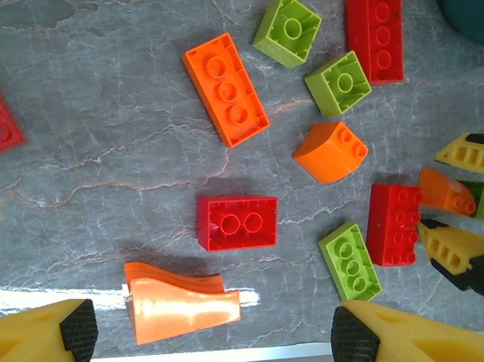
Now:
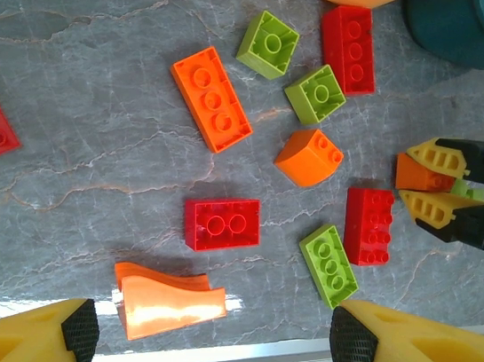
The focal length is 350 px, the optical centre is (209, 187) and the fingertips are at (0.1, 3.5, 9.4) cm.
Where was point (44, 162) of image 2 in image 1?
[50, 158]
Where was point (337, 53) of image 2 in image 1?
[362, 39]
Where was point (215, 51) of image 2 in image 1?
[230, 38]
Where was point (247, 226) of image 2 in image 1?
[263, 225]
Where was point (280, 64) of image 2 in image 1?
[300, 51]
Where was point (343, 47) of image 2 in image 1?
[369, 31]
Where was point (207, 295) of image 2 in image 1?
[220, 298]
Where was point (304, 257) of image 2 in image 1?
[324, 257]
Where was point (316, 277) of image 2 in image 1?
[337, 278]
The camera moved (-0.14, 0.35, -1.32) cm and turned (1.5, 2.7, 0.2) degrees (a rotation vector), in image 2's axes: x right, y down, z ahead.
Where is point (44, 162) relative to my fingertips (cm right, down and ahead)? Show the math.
Match in image 1: (50, 158)
Lens distortion: small
With the camera's turn undone = (50, 158) rotated by (-1.5, -2.7, -0.2) degrees = (30, 167)
Shift in x = 30 - 44 = -14 px
Pixels from centre = 30 - 209 = -179 px
Depth = (focal length × move right - pixels from centre × move ahead) / shift = (350 × (-0.14) - (-179) × (-1.32)) / (-14) = (-49 - 236.28) / (-14) = -285.28 / (-14) = 20.4 cm
Right of the camera = (x - centre x) × depth / focal length = (44 - 209) × 20.4 / 350 = -9.6 cm
Down from the camera = (y - centre y) × depth / focal length = (162 - 187) × 20.4 / 350 = -1.5 cm
From the fingertips = (right, down, depth) - fingertips = (-9.6, -1.5, 20.4) - (0.1, 3.5, 9.4) = (-9.7, -5.0, 11.0) cm
Would closing now pinch that exact spot? no
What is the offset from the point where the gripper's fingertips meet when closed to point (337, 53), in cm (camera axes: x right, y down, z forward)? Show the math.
Match in image 1: (362, 39)
Lens distortion: small
With the camera's turn undone = (362, 39) rotated by (-1.5, -2.7, -0.2) degrees = (341, 52)
Shift in x = 341 - 337 = 4 px, too small to triangulate
Estimated depth ≈ 26.1 cm
Right of the camera = (x - centre x) × depth / focal length = (337 - 209) × 26.1 / 350 = 9.5 cm
Down from the camera = (y - centre y) × depth / focal length = (53 - 187) × 26.1 / 350 = -10.0 cm
From the fingertips = (right, down, depth) - fingertips = (9.5, -10.0, 26.1) - (0.1, 3.5, 9.4) = (9.4, -13.5, 16.7) cm
Would closing now pinch that exact spot? no
